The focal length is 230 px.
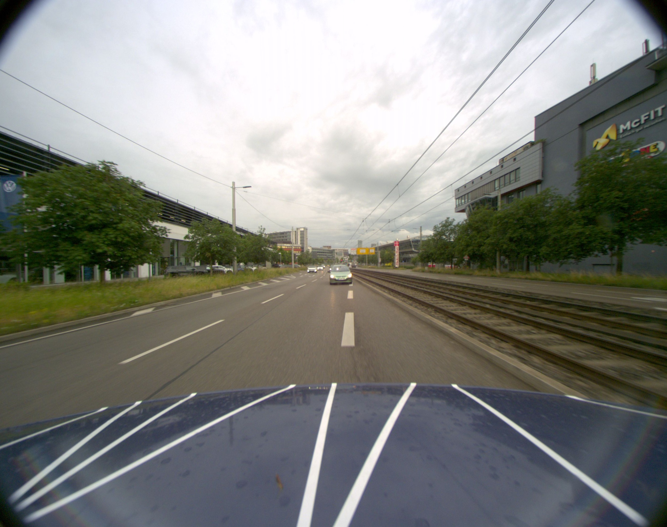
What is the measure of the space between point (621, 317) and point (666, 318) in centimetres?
96

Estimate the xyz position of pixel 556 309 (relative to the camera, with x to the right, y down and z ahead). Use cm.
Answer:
(786, 152, 829)

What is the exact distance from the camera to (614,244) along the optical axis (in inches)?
688

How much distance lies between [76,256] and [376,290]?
14.1 metres

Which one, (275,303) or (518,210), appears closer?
(275,303)

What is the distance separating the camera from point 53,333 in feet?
20.8

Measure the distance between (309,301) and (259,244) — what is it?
22.6 meters

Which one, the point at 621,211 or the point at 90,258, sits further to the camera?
the point at 621,211

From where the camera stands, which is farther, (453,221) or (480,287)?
(453,221)

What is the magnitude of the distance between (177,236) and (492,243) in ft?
154

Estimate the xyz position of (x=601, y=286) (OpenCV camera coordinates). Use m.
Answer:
(18.83, 1.44, 16.54)

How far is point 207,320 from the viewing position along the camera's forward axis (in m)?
7.62

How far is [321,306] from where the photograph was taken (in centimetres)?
943

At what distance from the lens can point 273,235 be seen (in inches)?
1326

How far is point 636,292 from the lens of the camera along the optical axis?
43.6 feet

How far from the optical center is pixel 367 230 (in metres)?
29.1

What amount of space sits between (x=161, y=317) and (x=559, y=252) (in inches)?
1195

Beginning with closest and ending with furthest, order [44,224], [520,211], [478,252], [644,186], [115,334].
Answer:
1. [115,334]
2. [44,224]
3. [644,186]
4. [520,211]
5. [478,252]

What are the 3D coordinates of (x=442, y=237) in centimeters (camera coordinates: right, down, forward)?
(2050, -540, 4457)

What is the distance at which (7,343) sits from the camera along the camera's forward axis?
548cm

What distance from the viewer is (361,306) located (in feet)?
29.4

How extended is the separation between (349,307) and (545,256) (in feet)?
88.1

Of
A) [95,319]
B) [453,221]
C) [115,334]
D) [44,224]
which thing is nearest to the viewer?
[115,334]
